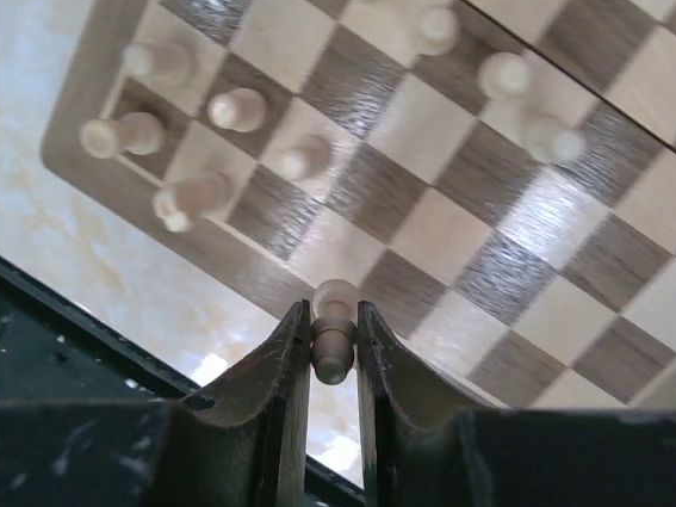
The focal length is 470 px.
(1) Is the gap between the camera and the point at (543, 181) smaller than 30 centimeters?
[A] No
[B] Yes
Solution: B
